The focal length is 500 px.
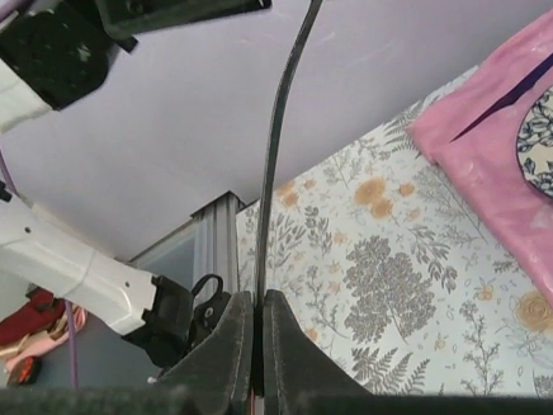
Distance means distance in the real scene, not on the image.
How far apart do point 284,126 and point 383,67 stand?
16.9 centimetres

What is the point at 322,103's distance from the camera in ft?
2.516

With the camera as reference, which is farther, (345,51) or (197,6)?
(345,51)

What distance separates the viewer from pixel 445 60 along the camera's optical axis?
735 millimetres

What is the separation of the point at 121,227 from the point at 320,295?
46.3cm

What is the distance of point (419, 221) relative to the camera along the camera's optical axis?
595 millimetres

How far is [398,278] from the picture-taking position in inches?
22.13

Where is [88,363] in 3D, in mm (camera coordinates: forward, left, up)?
(844, 328, -272)

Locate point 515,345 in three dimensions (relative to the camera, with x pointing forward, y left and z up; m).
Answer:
(0.440, -0.214, -0.124)

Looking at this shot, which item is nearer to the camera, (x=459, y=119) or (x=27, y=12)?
(x=27, y=12)

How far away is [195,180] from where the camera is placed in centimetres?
85.7

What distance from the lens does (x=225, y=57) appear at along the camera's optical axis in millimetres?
712

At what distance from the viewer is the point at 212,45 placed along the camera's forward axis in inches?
27.49

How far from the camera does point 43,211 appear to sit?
872 millimetres

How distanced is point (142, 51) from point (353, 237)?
385mm

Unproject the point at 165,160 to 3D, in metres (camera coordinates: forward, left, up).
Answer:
(0.823, 0.183, 0.076)

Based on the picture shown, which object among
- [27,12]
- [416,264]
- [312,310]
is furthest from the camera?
[312,310]

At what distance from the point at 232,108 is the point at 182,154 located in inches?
4.73

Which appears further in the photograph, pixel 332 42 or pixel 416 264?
pixel 332 42

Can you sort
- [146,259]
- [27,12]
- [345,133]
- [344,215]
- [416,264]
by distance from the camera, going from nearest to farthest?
[27,12] < [416,264] < [344,215] < [345,133] < [146,259]

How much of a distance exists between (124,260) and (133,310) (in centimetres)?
45.0

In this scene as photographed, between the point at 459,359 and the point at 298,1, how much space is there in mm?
479

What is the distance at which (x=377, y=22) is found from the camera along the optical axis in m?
0.693
